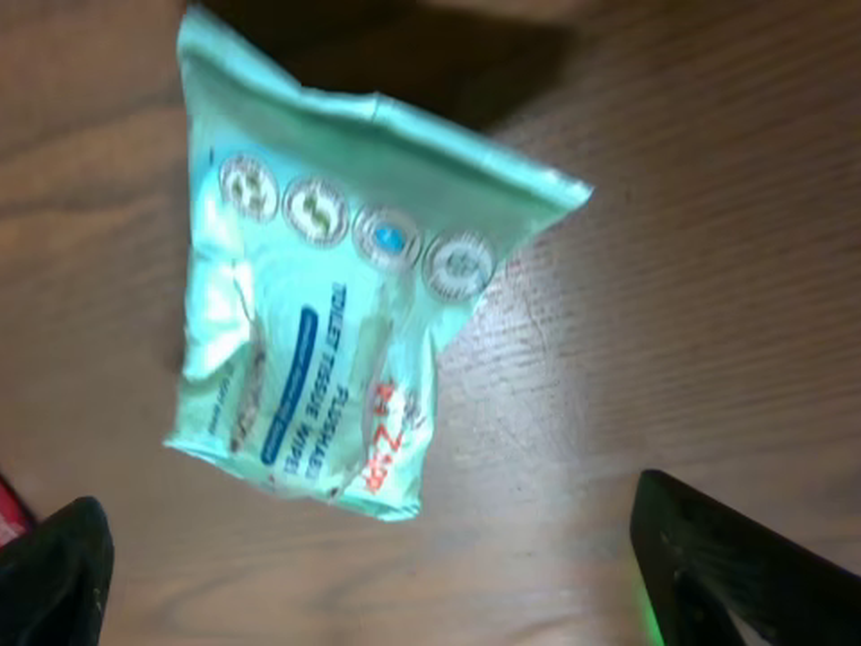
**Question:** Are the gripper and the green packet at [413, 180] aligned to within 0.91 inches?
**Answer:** no

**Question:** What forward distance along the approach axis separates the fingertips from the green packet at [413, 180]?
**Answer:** 1.8 inches

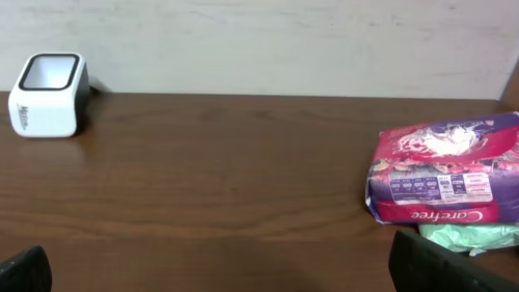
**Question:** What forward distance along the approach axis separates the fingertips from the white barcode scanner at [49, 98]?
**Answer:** 13.7 inches

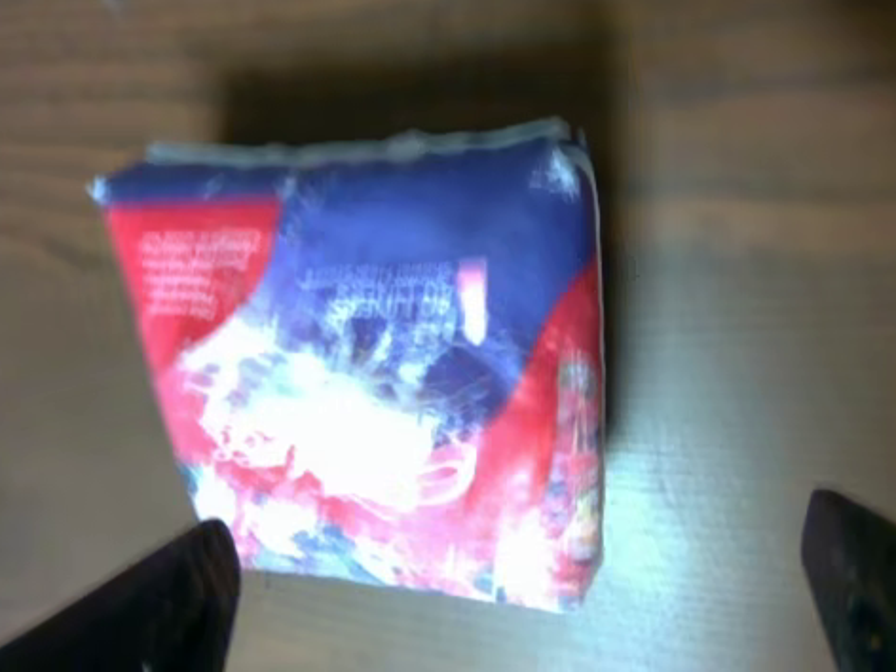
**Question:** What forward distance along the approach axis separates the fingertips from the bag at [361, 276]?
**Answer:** 2.7 inches

